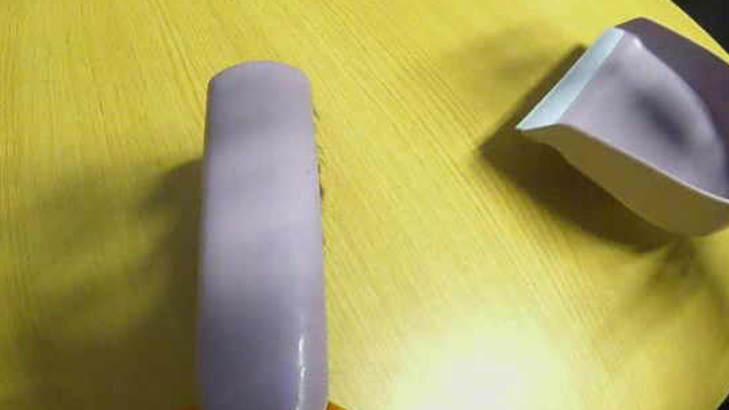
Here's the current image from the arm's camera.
Point (92, 11) lies at roughly 9 inches from the camera.
The z-distance from the camera to point (11, 153) is 7 inches.
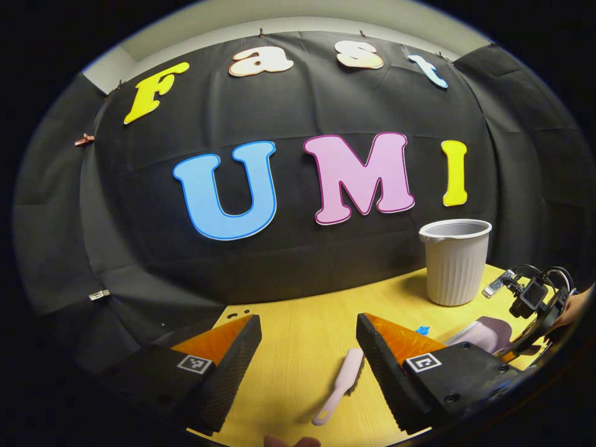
Point (137, 269) lies at roughly 22 inches from the camera.
The z-distance from the camera to point (280, 235) is 23 inches.
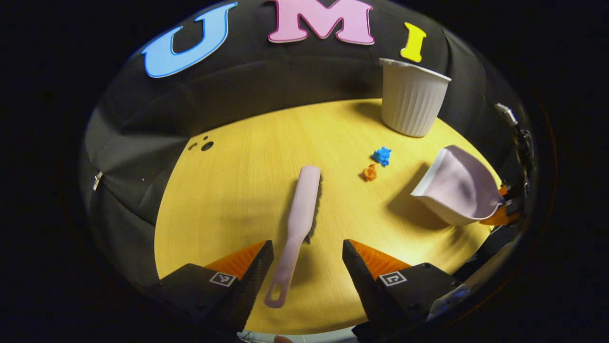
Point (423, 144) lies at roughly 13 inches from the camera.
The z-distance from the camera to point (340, 247) is 8 inches.
